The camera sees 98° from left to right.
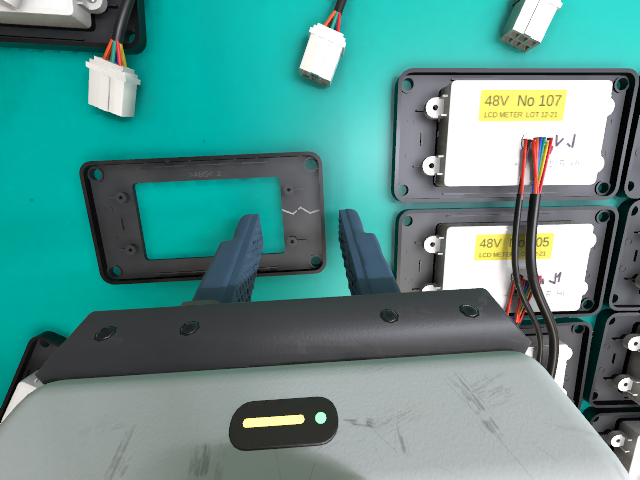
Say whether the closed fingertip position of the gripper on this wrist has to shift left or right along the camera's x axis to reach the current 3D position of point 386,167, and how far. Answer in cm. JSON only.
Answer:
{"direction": "right", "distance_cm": 5.4}

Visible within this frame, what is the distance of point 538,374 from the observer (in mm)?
56

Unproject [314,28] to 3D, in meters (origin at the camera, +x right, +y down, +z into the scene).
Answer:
(-0.003, -0.115, 0.152)

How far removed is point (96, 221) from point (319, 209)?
5.55 inches

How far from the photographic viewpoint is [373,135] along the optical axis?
175 millimetres

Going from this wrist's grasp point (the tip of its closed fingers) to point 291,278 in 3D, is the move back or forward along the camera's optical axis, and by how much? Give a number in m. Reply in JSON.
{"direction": "forward", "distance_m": 0.028}

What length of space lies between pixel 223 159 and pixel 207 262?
6.8 cm

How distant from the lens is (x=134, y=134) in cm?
17.1

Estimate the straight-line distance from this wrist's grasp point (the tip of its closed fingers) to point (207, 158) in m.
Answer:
0.070

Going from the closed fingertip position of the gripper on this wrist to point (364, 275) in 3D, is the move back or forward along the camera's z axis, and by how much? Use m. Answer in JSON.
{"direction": "back", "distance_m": 0.057}

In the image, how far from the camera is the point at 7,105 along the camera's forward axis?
16.5cm

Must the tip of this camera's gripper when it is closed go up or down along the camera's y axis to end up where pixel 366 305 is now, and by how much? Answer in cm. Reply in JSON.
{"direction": "down", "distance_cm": 2.5}

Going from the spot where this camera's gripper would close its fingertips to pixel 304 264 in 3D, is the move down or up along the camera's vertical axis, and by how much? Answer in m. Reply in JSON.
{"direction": "down", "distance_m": 0.024}

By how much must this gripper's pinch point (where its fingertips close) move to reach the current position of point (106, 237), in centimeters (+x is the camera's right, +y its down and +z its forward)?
(-12.6, 0.6, 1.6)

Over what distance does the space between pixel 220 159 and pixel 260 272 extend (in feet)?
0.247

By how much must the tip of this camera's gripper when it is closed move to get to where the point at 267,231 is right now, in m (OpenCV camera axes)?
(-0.023, 0.002, 0.021)

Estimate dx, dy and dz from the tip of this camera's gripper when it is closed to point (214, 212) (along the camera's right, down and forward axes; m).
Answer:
(-0.057, -0.010, 0.018)

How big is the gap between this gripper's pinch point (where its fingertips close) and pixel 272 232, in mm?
30

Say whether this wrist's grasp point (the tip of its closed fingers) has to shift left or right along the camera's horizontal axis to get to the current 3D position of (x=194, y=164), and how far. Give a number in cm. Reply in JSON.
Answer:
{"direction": "left", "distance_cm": 6.6}

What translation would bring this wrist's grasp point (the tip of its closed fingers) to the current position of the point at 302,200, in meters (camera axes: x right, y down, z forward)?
(0.000, -0.018, 0.015)
